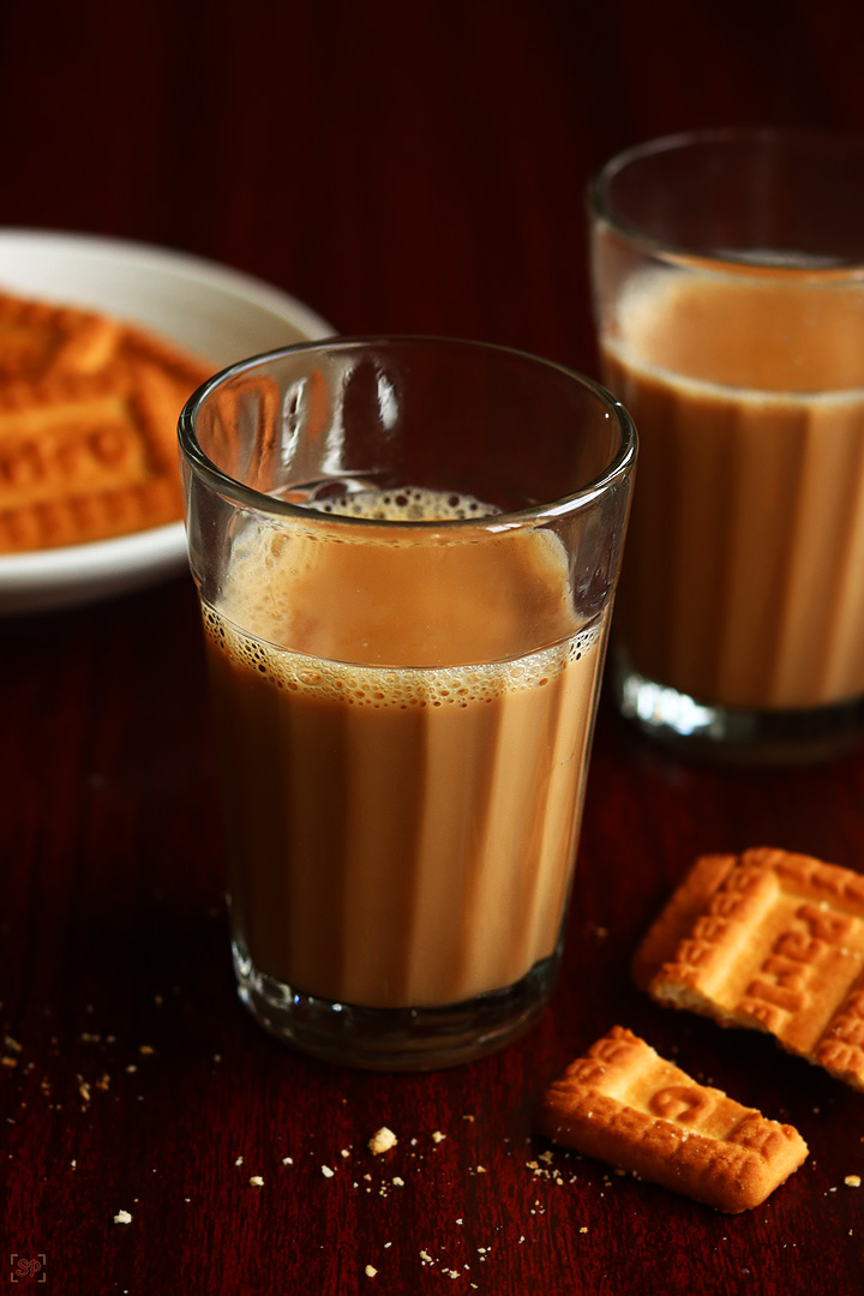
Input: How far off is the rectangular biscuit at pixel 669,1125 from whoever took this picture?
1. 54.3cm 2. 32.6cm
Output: 2.
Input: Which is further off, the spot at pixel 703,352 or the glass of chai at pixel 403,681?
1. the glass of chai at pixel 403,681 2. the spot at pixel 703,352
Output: 2.
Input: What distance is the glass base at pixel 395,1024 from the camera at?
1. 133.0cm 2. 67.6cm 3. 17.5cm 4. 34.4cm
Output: 4.
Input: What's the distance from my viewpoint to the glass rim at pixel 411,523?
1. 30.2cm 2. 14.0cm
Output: 1.
